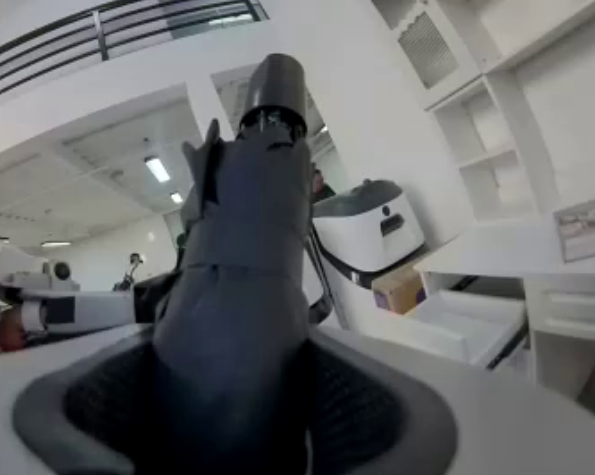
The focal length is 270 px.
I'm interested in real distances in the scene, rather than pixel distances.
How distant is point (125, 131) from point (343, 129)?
90.65 inches

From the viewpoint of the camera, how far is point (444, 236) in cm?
157.9

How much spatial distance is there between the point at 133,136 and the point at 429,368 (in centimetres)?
335.7

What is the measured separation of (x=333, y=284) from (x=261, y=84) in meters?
1.468

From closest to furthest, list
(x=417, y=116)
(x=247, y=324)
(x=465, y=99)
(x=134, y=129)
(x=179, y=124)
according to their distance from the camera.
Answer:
(x=247, y=324) → (x=465, y=99) → (x=417, y=116) → (x=134, y=129) → (x=179, y=124)

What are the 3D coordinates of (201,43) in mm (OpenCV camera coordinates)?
(-758, -1643, 1815)

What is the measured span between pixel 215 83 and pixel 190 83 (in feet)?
0.887

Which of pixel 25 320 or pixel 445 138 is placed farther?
pixel 445 138

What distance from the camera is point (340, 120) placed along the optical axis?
6.545 ft

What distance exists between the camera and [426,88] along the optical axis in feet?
3.225

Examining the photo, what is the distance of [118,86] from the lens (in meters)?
1.578

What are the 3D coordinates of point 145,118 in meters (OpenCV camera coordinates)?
(-1.592, -1.256, 2.375)

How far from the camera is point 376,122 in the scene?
5.467 ft

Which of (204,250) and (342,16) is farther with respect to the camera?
(342,16)

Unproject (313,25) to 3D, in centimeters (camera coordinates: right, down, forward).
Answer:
(19.6, -156.3, 167.9)

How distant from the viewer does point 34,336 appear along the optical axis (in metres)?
0.141

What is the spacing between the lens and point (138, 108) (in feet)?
5.858

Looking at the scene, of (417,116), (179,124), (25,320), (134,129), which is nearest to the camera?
(25,320)

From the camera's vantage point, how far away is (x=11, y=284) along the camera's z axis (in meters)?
0.138

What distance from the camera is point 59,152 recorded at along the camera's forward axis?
1933 mm

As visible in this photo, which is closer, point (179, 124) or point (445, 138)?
point (445, 138)

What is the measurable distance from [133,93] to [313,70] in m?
1.486

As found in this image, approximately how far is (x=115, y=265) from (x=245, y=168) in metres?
5.618
